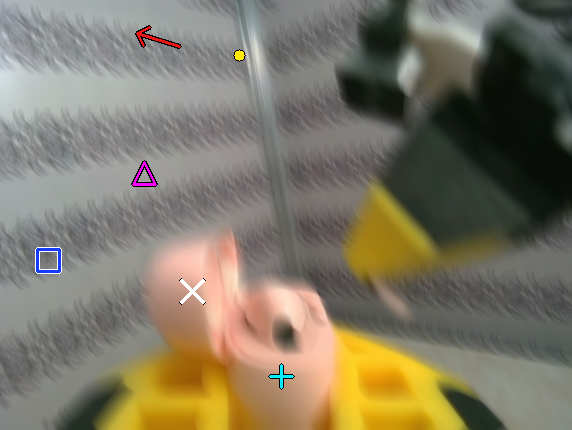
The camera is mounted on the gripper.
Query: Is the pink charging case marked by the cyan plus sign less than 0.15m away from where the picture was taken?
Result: Yes.
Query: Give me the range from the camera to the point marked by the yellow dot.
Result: Roughly 0.784m.
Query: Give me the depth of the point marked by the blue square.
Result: Roughly 0.474m.
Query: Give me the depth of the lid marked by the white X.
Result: Roughly 0.073m.
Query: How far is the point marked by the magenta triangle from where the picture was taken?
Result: Roughly 0.593m.
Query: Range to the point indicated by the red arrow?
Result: Roughly 0.589m.
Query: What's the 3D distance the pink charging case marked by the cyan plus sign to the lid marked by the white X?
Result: Roughly 0.025m.
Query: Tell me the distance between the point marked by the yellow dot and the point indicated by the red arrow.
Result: Roughly 0.253m.
